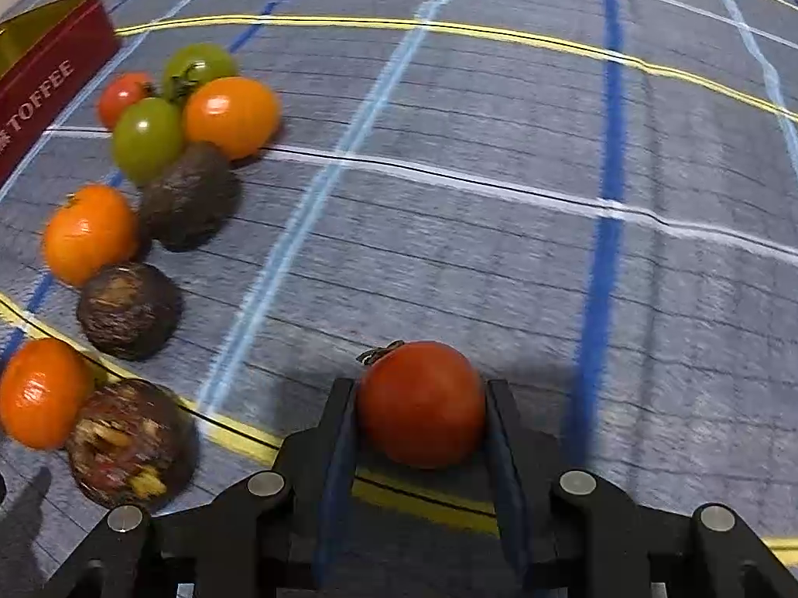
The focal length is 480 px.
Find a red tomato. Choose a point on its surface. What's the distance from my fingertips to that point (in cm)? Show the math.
Where the fingertips would meet: pixel (422, 402), depth ≈ 12.9 cm
Red tomato: pixel (420, 397), depth ≈ 10.3 cm
Forward = object depth − fingertip depth = 10.3 − 12.9 = -2.6 cm
Right of the fingertips ≈ -0.1 cm
Down from the fingertips ≈ -0.9 cm
Distance = √(forward² + right² + down²) = √((-2.6)² + (-0.1)² + (-0.9)²) = 2.8 cm
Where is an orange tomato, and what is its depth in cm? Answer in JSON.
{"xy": [235, 114], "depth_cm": 16.4}
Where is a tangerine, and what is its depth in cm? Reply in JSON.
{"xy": [46, 383], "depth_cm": 10.7}
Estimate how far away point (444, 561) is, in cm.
10.4
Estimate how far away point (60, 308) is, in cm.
15.2
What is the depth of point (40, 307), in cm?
15.2
